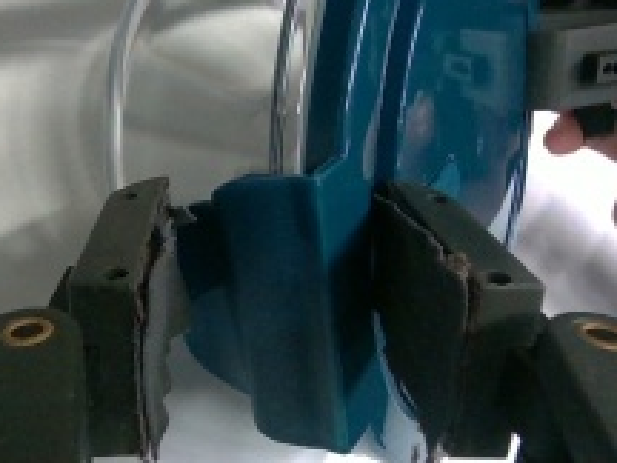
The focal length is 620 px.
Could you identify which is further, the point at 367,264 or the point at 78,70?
the point at 78,70

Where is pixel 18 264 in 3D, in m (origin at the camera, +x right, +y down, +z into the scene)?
(-0.070, 0.008, 0.142)

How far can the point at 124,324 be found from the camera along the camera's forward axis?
0.07 metres

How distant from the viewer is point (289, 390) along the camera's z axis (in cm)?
10.5

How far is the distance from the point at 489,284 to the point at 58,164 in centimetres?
12.8

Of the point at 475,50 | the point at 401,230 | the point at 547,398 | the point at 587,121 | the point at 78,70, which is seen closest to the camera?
the point at 547,398

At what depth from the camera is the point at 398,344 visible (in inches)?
3.87

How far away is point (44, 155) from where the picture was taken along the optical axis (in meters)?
0.16

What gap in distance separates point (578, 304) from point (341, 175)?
270mm

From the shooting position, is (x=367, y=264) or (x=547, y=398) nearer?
(x=547, y=398)

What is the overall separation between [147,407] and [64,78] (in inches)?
5.34

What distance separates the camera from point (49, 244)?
0.15m

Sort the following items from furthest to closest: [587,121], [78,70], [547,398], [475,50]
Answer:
[587,121] → [78,70] → [475,50] → [547,398]

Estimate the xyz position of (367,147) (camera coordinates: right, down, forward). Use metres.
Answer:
(0.009, -0.013, 0.099)

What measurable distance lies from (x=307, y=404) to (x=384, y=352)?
0.01 meters

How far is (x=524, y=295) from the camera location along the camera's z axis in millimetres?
76

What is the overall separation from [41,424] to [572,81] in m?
0.18

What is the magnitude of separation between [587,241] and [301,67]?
320 mm

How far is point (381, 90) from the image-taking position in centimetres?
10.2

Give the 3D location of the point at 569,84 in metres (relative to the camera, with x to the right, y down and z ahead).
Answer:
(0.076, -0.044, 0.193)

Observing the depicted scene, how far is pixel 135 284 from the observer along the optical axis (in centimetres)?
7.3

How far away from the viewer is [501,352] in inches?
3.05

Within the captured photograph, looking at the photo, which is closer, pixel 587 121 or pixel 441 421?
pixel 441 421
